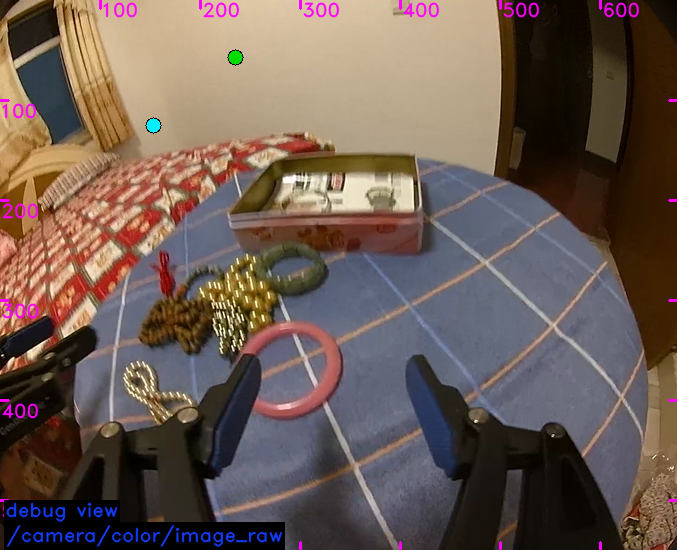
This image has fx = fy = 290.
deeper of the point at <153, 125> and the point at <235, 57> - The point at <153, 125>.
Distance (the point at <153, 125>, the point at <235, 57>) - 104.1 centimeters.
